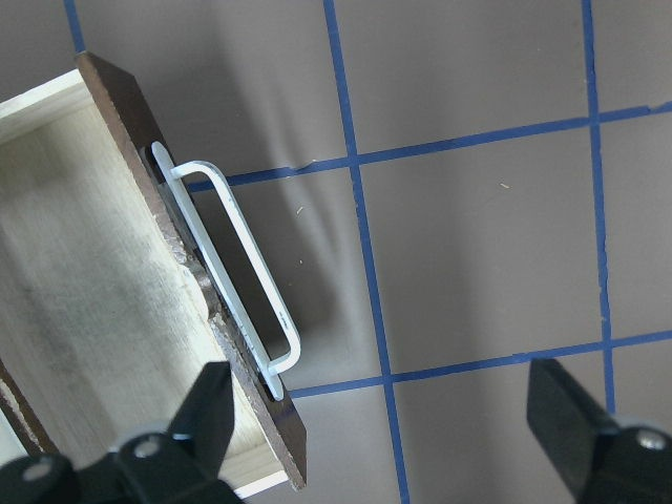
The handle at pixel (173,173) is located 0.233 metres from the end effector's fingertips.
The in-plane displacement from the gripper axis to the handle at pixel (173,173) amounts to 0.131 metres left and 0.053 metres up.
